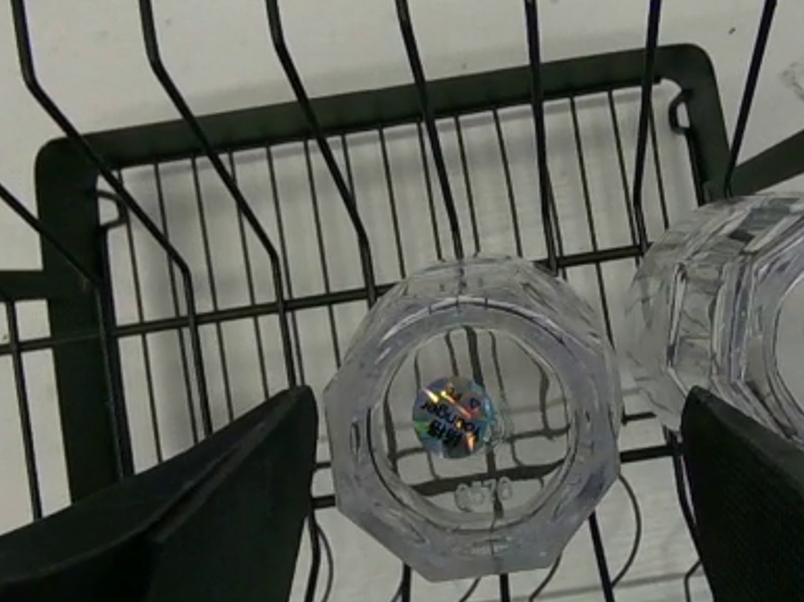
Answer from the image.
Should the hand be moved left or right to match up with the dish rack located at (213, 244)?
Easy: left.
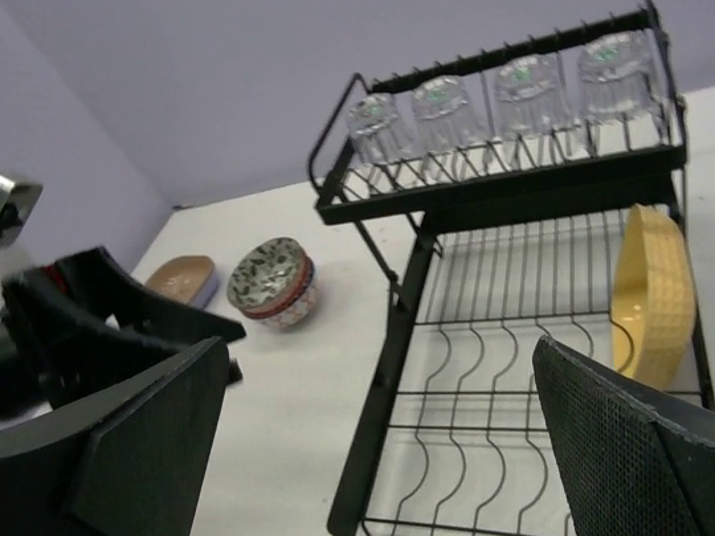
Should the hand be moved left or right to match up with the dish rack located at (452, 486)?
Easy: right.
